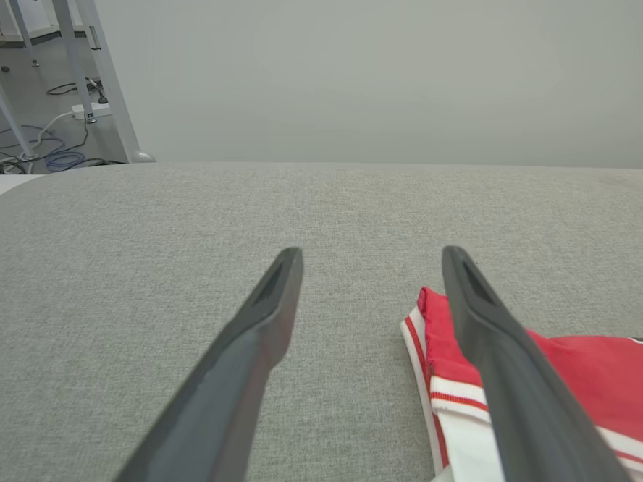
**Say how far the point at (306, 101) is from the point at (22, 227). Report lengths in inches. Tell me briefly.**
Somewhere around 17.0 inches.

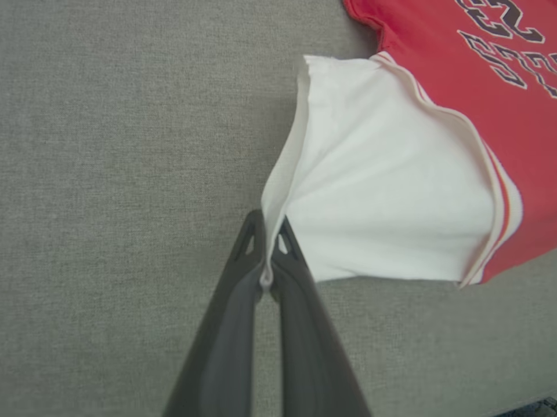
**Say how far the point at (27, 403) is from the point at (118, 259). Report lengths in inches. Tell me briefly.**
Somewhere around 3.3 inches.

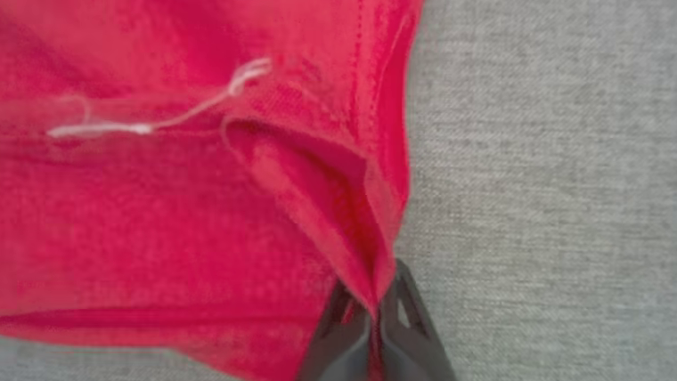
**Say how far the point at (410, 180) is from the point at (117, 234). Report lengths in inches. Tell me briefly.**
Somewhere around 3.0 inches.

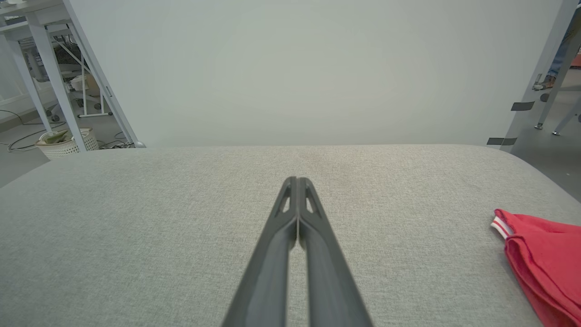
**Say how far the point at (214, 187) is from the point at (481, 103). Report lengths in inches. Tell me briefly.**
Somewhere around 24.5 inches.

